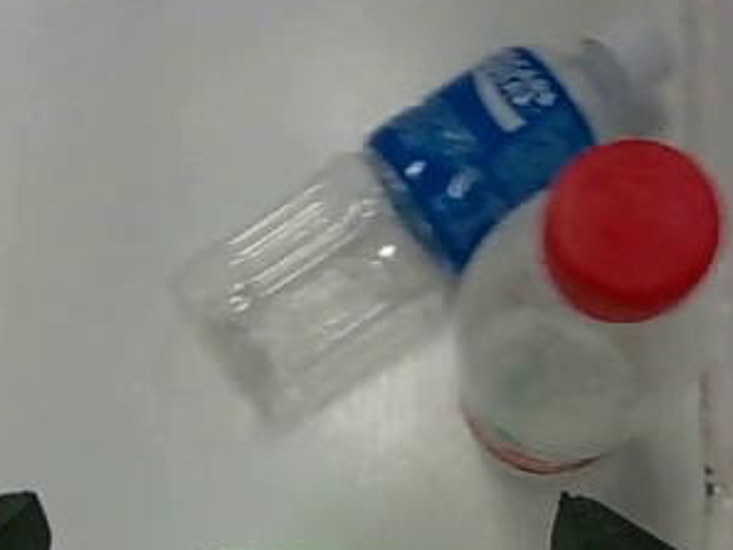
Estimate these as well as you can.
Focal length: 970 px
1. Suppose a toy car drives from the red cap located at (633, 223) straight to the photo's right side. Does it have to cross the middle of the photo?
No
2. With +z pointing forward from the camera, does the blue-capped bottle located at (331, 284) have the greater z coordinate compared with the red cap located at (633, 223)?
Yes
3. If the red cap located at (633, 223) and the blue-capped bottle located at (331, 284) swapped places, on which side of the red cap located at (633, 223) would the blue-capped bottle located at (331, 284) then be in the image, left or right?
Right
